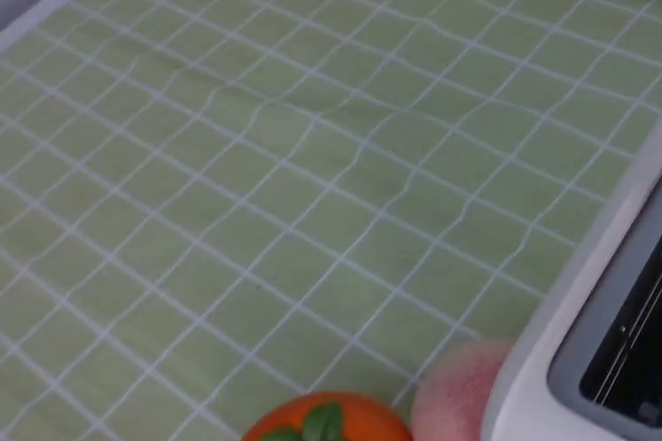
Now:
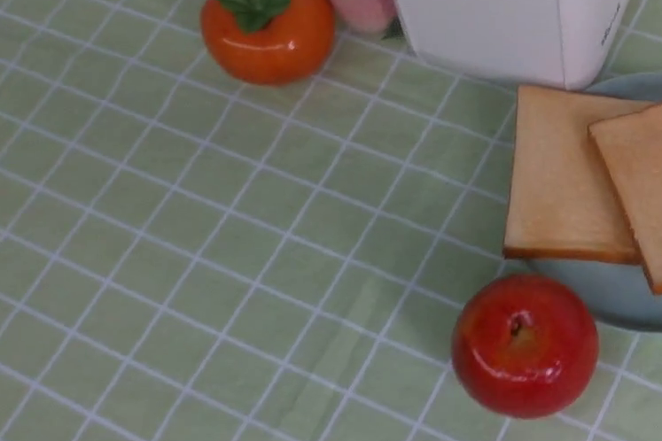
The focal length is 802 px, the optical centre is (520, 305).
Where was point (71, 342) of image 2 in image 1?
out of view
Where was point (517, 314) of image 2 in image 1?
out of view
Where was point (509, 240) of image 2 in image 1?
out of view
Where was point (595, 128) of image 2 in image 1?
out of view
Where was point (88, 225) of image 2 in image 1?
out of view
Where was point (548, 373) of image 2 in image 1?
out of view
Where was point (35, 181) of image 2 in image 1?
out of view
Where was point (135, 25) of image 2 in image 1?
[164, 406]
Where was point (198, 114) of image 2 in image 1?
out of view
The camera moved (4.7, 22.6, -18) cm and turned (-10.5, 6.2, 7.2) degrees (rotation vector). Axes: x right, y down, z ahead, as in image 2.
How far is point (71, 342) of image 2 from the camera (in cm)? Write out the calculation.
Same point in image 1: out of view, so can't triangulate
Estimated depth: about 53.5 cm
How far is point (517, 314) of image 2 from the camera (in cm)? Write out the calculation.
Same point in image 1: out of view, so can't triangulate
Estimated depth: about 41.7 cm
